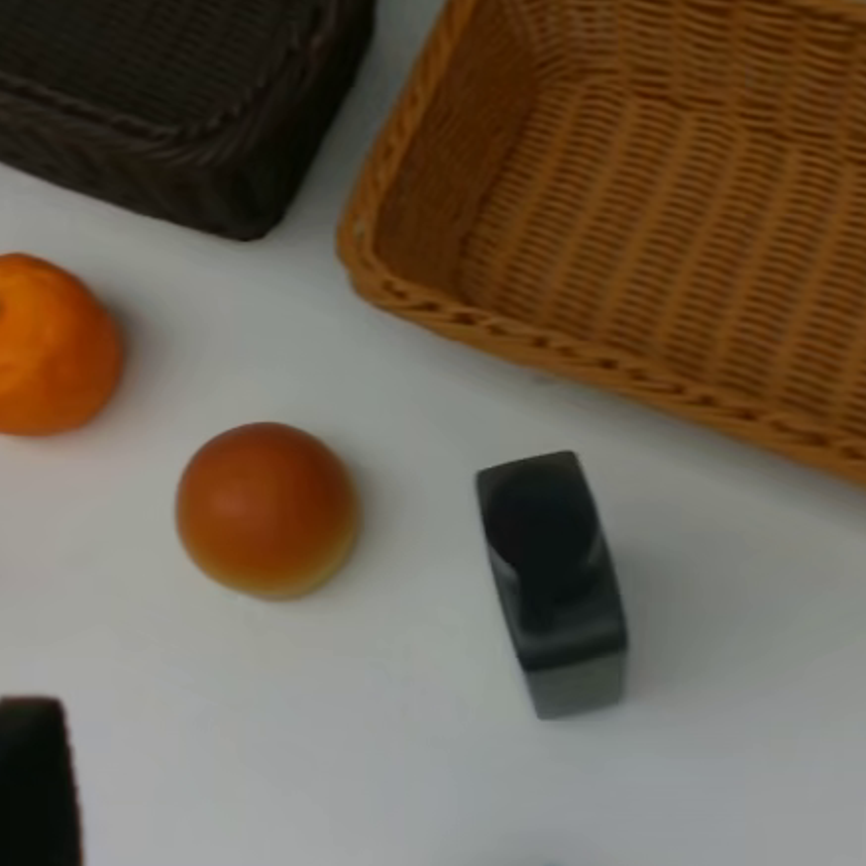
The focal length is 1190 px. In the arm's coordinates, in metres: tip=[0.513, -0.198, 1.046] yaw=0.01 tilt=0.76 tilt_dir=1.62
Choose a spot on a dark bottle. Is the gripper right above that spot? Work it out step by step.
Dark bottle: at (551, 585)
Where the gripper would land: (539, 860)
Offset right in the image ≈ 0.005 m
Offset up in the image ≈ 0.067 m
Image right, in the arm's axes = (cos(yaw), sin(yaw)) = (cos(0.01), sin(0.01)) = (1.000, 0.010)
Image up, in the arm's axes = (-sin(yaw), cos(yaw)) = (-0.010, 1.000)
Move = offset right × image right + offset up × image up = 0.005 × (1.000, 0.010) + 0.067 × (-0.010, 1.000) = (0.004, 0.067) m
Target = tip + move = (0.513, -0.198) + (0.004, 0.067) = (0.517, -0.131) m
Distance to move = √(0.004² + 0.067²) = 0.067 m
Lined up (within 0.02 m)? 0.067 ≥ 0.02, so no
